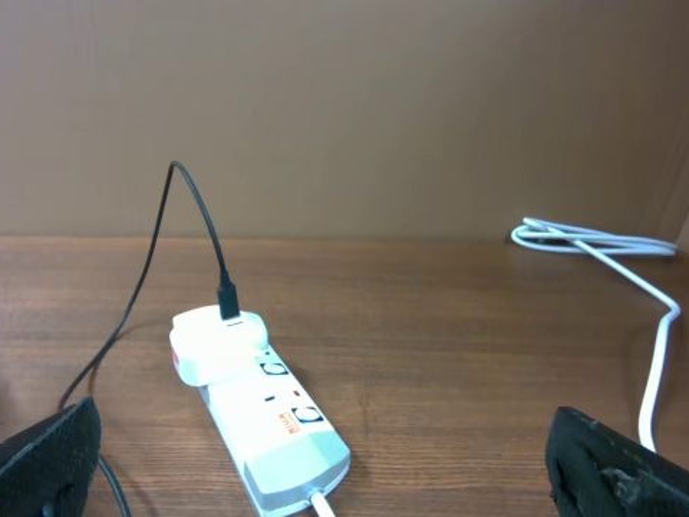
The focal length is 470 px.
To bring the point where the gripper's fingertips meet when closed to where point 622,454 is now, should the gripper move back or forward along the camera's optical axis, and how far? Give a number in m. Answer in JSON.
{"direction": "back", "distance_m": 0.020}

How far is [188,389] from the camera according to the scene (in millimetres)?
363

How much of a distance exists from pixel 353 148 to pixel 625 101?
1.148ft

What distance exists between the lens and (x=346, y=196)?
24.70 inches

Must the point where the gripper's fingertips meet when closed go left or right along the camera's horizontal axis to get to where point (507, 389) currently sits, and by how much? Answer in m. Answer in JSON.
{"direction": "right", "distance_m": 0.137}

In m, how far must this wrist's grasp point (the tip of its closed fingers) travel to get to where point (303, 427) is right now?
0.224

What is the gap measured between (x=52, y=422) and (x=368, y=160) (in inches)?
21.97

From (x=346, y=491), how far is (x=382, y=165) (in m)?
0.422

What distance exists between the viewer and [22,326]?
422mm

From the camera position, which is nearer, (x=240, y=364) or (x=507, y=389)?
(x=240, y=364)

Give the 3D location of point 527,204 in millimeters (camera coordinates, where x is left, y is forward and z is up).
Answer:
(-253, 656, 75)

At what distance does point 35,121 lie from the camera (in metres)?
0.547

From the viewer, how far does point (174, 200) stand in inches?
23.92

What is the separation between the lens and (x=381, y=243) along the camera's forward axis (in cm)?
64.1

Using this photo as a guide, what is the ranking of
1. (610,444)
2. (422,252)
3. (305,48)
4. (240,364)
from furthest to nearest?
(422,252), (305,48), (240,364), (610,444)

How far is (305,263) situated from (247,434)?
0.979 ft

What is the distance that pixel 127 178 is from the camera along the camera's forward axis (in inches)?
23.19

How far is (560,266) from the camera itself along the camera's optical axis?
0.603 m

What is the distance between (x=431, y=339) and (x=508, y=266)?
20.7cm

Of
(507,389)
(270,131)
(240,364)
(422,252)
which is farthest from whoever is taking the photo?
(422,252)

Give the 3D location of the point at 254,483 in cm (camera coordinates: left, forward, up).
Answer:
(5.2, 26.7, -13.0)

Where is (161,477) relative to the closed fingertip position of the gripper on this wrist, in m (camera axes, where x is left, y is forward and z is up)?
(0.112, 0.195, -0.104)

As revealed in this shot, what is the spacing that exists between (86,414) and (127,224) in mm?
587

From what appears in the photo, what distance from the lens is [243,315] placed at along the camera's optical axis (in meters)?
0.354

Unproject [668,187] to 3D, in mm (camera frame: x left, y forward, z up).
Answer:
(-449, 662, 99)

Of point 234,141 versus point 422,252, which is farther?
point 422,252

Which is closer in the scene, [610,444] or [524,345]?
[610,444]
